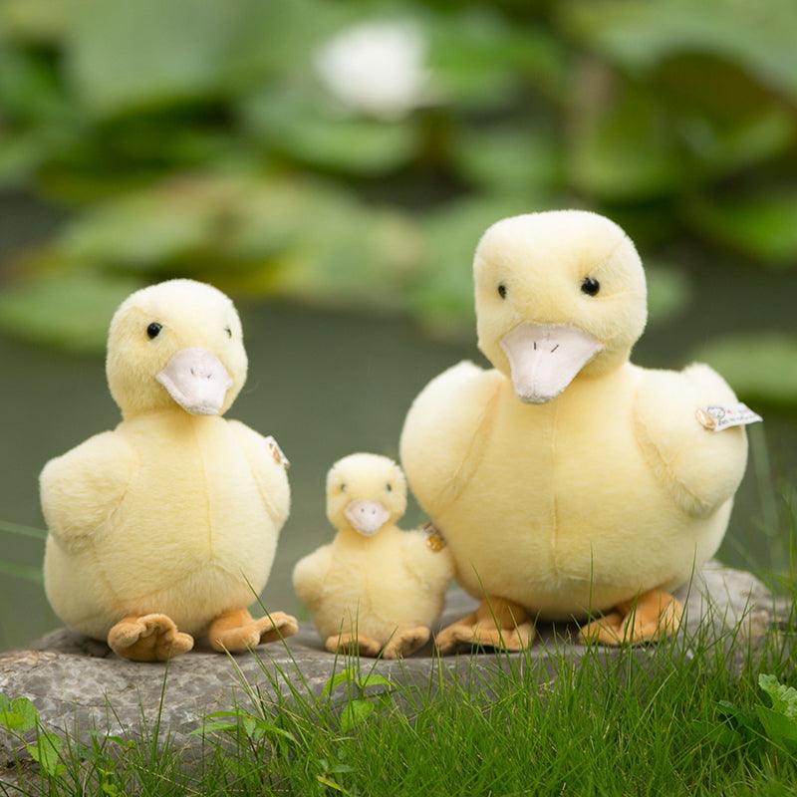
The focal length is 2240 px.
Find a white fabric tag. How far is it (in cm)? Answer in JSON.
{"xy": [726, 416], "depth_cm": 148.3}
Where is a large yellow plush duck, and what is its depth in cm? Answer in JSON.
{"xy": [568, 443], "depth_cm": 147.5}
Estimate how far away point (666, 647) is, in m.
1.453
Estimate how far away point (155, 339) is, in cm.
145.6
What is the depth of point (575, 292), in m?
1.445
